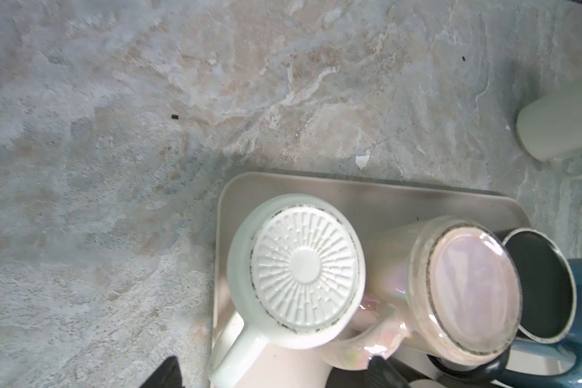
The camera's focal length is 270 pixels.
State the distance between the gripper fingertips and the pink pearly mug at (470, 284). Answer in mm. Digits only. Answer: 144
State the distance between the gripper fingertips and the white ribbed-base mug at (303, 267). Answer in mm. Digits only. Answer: 77
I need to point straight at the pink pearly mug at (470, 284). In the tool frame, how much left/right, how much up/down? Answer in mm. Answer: right by 124; down by 25
